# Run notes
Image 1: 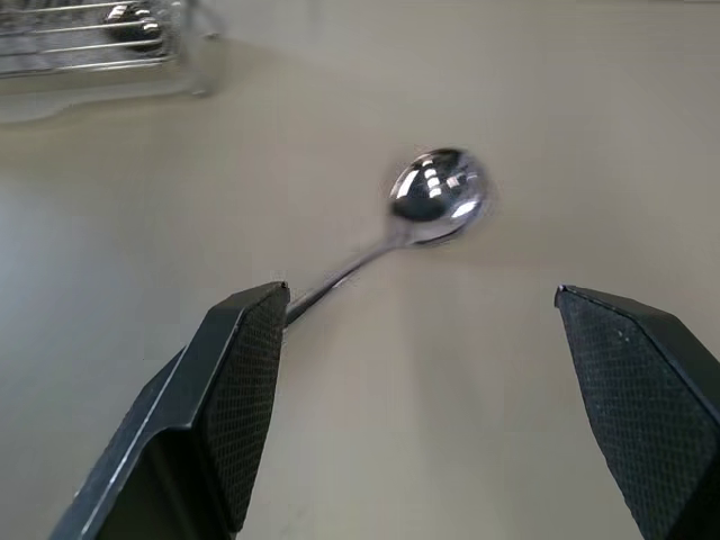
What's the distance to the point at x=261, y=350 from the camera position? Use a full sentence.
From the lens, the point at x=261, y=350 is about 8.1 cm away.
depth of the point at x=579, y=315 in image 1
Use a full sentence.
The distance between the camera and the point at x=579, y=315 in image 1 comes out to 9.1 cm.
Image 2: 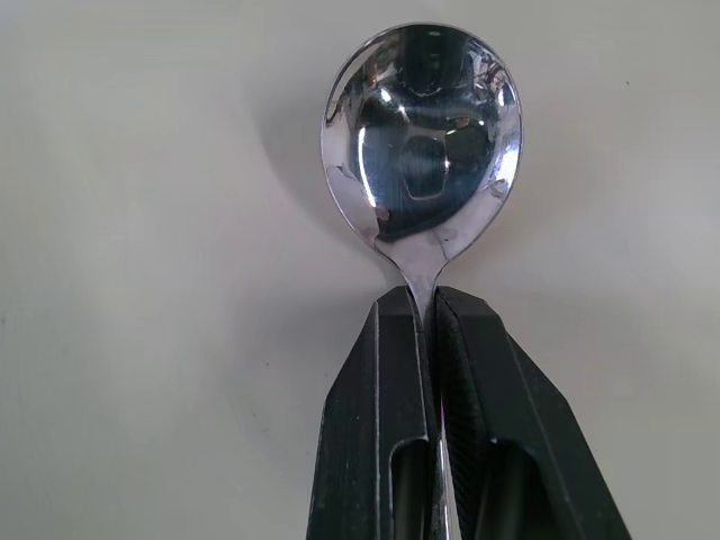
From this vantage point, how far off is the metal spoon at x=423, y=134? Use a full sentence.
The depth of the metal spoon at x=423, y=134 is 9.7 cm.
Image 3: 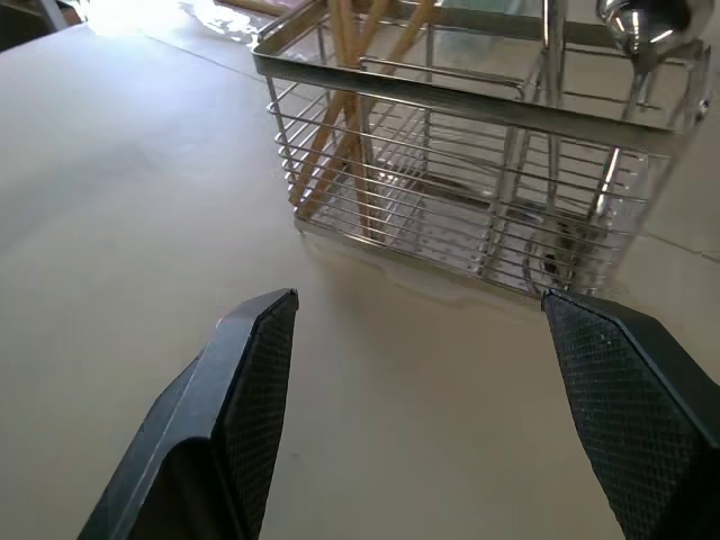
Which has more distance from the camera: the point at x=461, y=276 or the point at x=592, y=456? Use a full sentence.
Of the pair the point at x=592, y=456 and the point at x=461, y=276, the one farther out is the point at x=461, y=276.
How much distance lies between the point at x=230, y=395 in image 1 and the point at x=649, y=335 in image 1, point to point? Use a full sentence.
A straight line from the point at x=230, y=395 in image 1 to the point at x=649, y=335 in image 1 would be 6.6 cm long.
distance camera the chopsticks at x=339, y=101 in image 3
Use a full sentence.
The chopsticks at x=339, y=101 in image 3 appears at a camera distance of 27.5 cm.
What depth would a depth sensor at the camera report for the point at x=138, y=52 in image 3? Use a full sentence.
The estimated depth of the point at x=138, y=52 in image 3 from the camera is 60.2 cm.
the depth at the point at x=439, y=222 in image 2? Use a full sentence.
The distance between the lens and the point at x=439, y=222 in image 2 is 9.8 cm.
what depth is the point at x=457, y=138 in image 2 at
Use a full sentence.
Along the camera's viewing axis, the point at x=457, y=138 in image 2 is 9.7 cm out.
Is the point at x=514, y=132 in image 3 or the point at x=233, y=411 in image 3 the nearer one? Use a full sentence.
Of the point at x=514, y=132 in image 3 and the point at x=233, y=411 in image 3, nearest the camera position is the point at x=233, y=411 in image 3.
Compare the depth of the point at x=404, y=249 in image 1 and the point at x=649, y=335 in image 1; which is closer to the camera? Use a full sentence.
Comparing the point at x=404, y=249 in image 1 and the point at x=649, y=335 in image 1, the smaller distance from the camera belongs to the point at x=649, y=335 in image 1.
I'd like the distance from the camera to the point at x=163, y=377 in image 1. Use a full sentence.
The point at x=163, y=377 in image 1 has a depth from the camera of 6.3 cm.
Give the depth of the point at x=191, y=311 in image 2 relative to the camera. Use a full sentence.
The point at x=191, y=311 in image 2 sits 10.9 cm from the camera.
